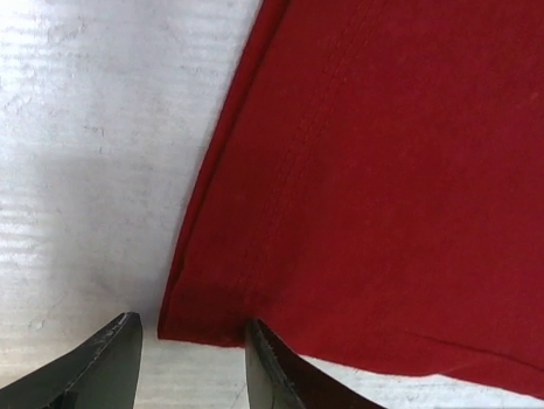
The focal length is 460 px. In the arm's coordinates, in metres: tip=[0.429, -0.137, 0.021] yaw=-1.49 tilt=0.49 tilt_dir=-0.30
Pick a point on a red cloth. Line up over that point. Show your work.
Red cloth: pixel (384, 209)
Where the gripper would land: (188, 316)
Gap right in the picture ≈ 0.066 m
Gap up in the picture ≈ 0.034 m
Picture right, in the arm's axes = (cos(yaw), sin(yaw)) = (cos(-1.49), sin(-1.49)) = (0.081, -0.997)
Picture up, in the arm's axes = (-sin(yaw), cos(yaw)) = (0.997, 0.081)
Move = gap right * picture right + gap up * picture up = 0.066 * (0.081, -0.997) + 0.034 * (0.997, 0.081) = (0.039, -0.063) m
Target = tip + move = (0.429, -0.137) + (0.039, -0.063) = (0.468, -0.200) m
Length of the move = sqrt(0.039^2 + (-0.063)^2) = 0.074 m
Already lined up (within 0.02 m)? 0.074 >= 0.02, so no
